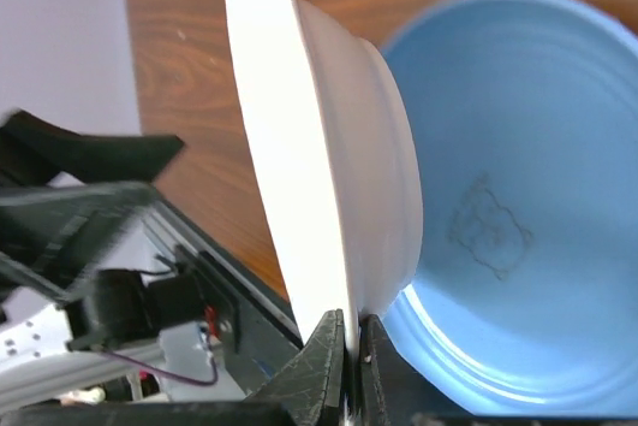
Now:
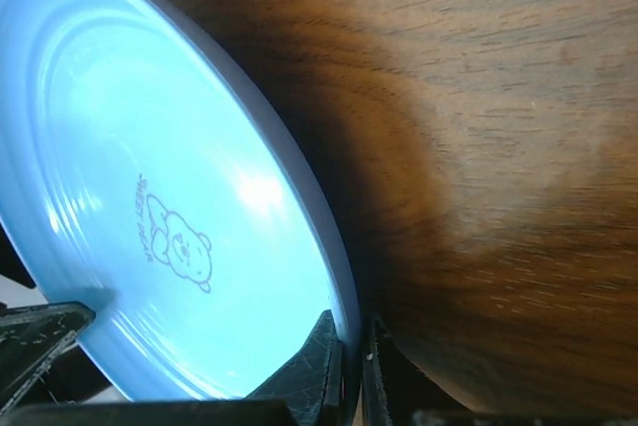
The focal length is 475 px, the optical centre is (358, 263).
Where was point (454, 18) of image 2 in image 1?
out of view
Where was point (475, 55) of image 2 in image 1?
out of view
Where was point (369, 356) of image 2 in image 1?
on the gripper
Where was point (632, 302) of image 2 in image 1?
out of view
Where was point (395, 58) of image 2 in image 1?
out of view
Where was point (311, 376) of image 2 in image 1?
on the gripper
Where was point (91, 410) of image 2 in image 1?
on the gripper
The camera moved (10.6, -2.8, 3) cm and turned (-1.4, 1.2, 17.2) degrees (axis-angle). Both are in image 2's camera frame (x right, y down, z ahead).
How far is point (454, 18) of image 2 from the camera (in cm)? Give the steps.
Same point in image 1: out of view, so can't triangulate
Depth ≈ 8.6 cm
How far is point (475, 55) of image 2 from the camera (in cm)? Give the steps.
Same point in image 1: out of view, so can't triangulate
Depth ≈ 8.7 cm
